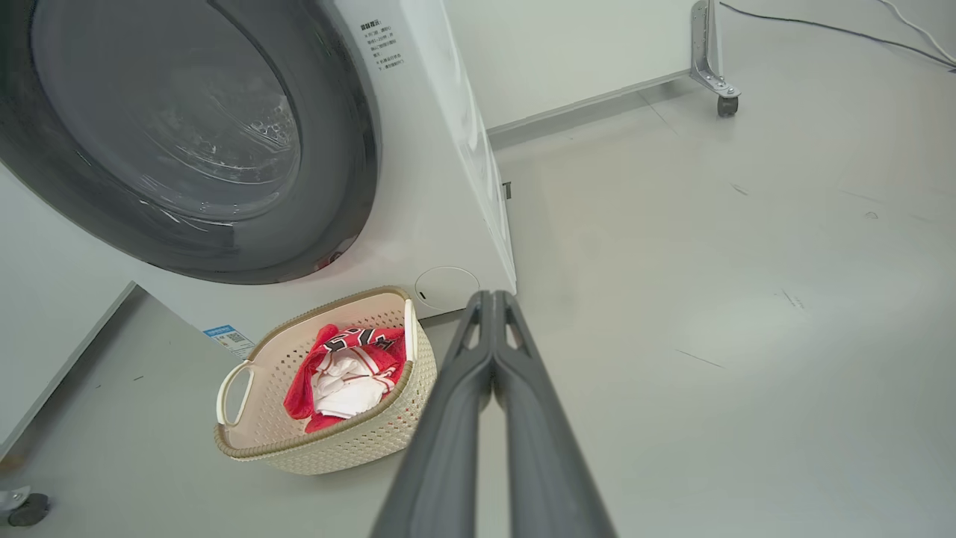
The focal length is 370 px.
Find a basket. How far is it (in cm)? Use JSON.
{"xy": [340, 441], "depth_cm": 46.0}
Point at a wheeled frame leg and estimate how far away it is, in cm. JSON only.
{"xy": [705, 34], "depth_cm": 86.1}
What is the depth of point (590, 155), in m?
0.92
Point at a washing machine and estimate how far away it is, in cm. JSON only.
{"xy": [247, 133], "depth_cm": 46.4}
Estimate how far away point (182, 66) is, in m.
0.41
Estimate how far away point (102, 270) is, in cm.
107.0
